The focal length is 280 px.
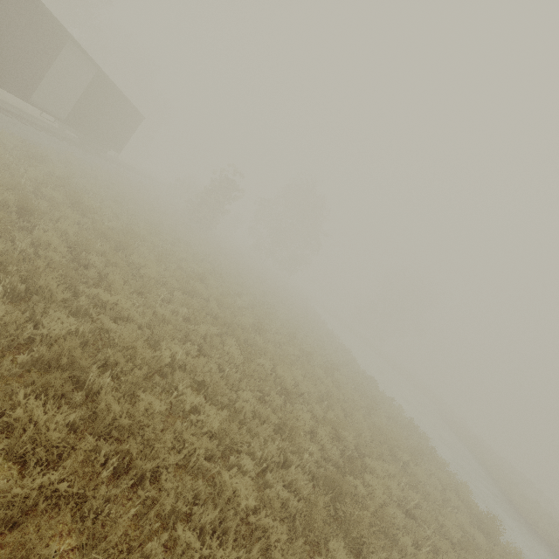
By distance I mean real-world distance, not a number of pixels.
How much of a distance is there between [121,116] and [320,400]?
22.9 m

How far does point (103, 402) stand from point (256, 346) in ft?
21.0

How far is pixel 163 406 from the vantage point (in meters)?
4.47

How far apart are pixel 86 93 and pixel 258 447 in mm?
20114

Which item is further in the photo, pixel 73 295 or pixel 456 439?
pixel 456 439

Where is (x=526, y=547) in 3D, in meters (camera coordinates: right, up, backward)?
(11.13, -12.08, -12.61)

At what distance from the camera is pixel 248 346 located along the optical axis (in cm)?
1037

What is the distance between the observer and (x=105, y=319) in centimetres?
551

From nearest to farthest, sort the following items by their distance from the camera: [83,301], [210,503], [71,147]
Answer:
[210,503] → [83,301] → [71,147]

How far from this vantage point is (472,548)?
23.6 feet

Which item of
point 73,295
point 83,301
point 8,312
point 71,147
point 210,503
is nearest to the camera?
point 210,503

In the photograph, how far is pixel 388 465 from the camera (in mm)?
8789

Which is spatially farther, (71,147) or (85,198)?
(71,147)

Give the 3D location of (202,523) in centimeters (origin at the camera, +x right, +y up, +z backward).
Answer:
(-96, -304, -348)

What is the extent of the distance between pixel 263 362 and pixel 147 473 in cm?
517

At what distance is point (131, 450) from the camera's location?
11.5 ft

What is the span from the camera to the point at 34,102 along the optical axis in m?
13.8

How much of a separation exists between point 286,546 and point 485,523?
1032 centimetres

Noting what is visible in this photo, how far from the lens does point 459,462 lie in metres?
18.7

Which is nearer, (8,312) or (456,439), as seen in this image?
(8,312)
